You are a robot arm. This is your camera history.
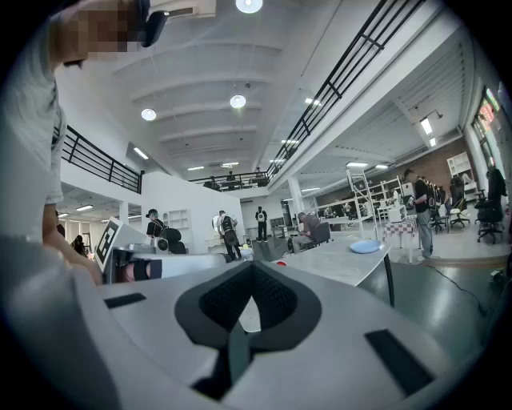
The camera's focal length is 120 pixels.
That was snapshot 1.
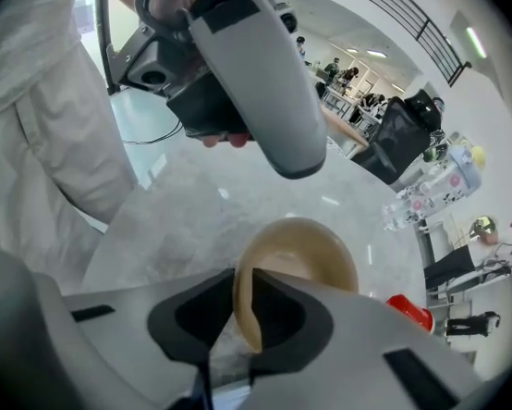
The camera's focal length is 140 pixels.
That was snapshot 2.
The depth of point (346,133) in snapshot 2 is 0.6 m.
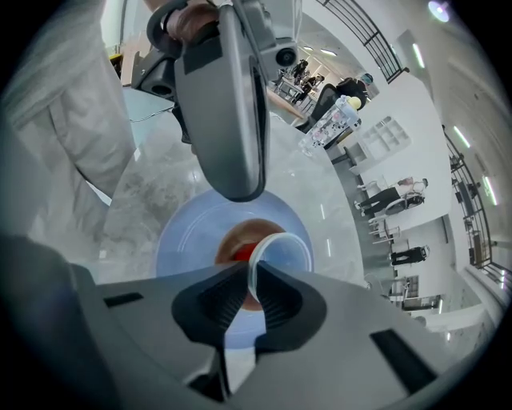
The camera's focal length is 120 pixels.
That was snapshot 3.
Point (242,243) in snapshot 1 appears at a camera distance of 4.2 m.
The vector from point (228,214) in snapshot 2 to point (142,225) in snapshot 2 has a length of 0.1 m.
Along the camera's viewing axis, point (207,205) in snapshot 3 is 0.2 m out.
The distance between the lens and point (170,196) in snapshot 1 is 3.9 m.
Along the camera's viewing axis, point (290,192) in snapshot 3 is 0.3 m out.
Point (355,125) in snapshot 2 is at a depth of 2.9 m.
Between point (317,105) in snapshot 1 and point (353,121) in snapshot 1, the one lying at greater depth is point (317,105) in snapshot 1.
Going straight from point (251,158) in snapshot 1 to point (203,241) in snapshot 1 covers 6.8 m.
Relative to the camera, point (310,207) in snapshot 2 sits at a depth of 0.2 m.
